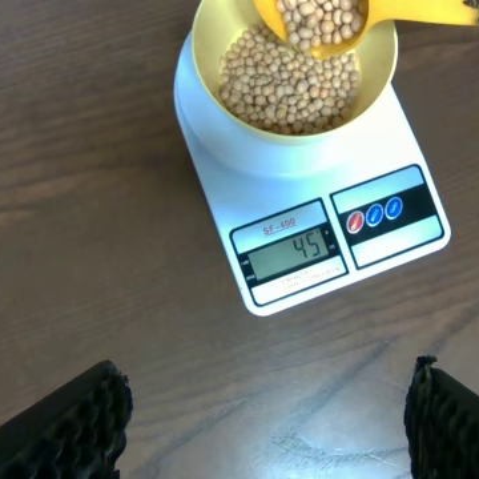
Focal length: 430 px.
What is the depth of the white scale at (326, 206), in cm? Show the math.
Real size ≈ 14.9 cm
Edge pixels: (202, 185), (401, 110)
Apparent size = √((401 − 202)² + (185 − 110)²) = 213 px
Depth = focal length × real size ÷ apparent size = 430 × 14.9 ÷ 213 = 30.1 cm
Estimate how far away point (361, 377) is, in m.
0.297
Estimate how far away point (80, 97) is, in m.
0.326
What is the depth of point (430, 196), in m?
0.299
